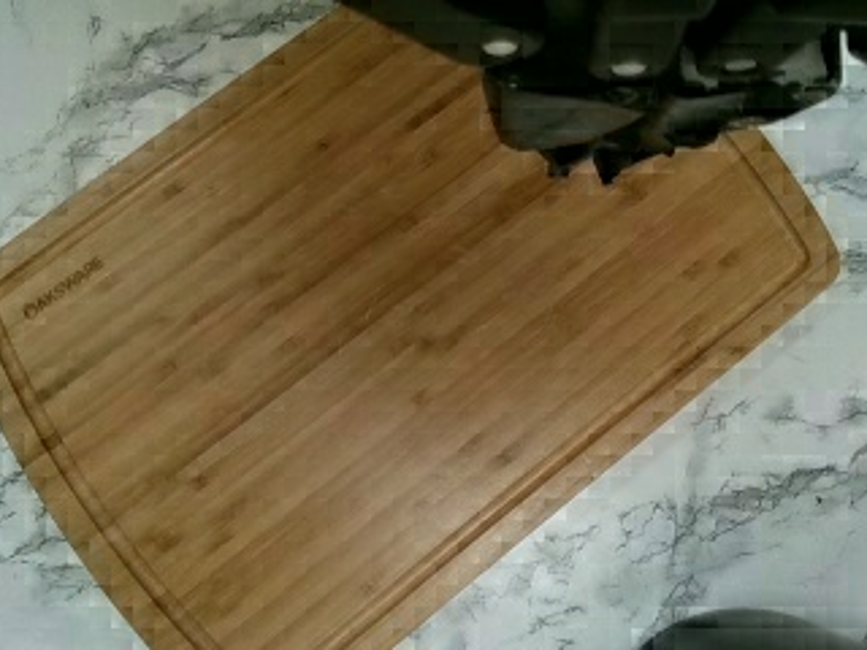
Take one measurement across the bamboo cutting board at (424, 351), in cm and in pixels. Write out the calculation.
True size ≈ 29.2 cm
Edge pixels: (231, 85), (543, 514)
Apparent size = √((543 - 231)² + (514 - 85)²) = 530 px
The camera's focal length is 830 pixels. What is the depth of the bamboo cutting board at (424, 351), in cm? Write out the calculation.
Distance = focal length × true size / apparent size = 830 × 29.2 / 530 = 45.7 cm
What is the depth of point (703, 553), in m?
0.436
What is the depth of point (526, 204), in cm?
45.6
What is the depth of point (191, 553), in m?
0.428
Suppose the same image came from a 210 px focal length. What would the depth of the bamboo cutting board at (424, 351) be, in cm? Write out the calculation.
Distance = focal length × true size / apparent size = 210 × 29.2 / 530 = 11.6 cm
